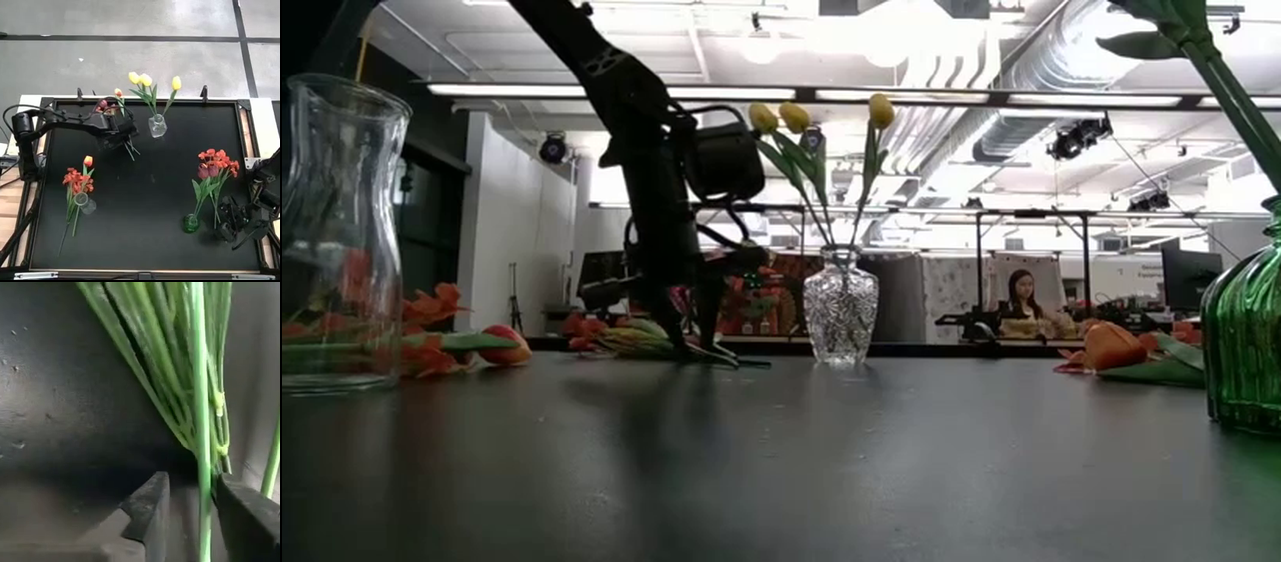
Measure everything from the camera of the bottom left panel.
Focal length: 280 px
### Estimate the distance between the fingertips and the bunched stems at 168,368. (in inches)
approximately 1.9 inches

